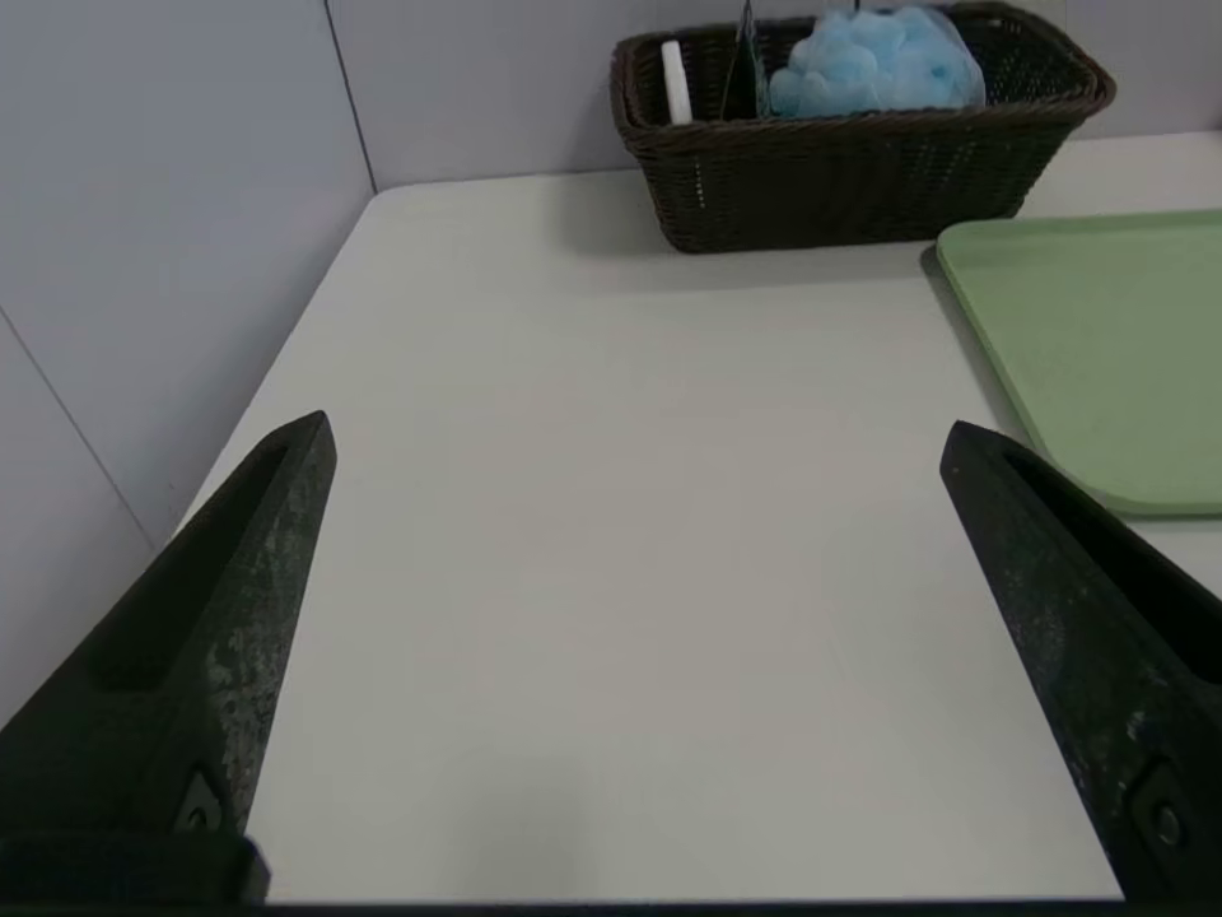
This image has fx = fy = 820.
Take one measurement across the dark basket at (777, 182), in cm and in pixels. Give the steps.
Physical size ≈ 26.8 cm
Edges: (629, 149), (1103, 107)
Apparent size = √((1103 − 629)² + (149 − 107)²) = 476 px
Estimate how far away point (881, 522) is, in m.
0.367
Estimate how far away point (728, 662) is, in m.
0.320
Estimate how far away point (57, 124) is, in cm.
37.4
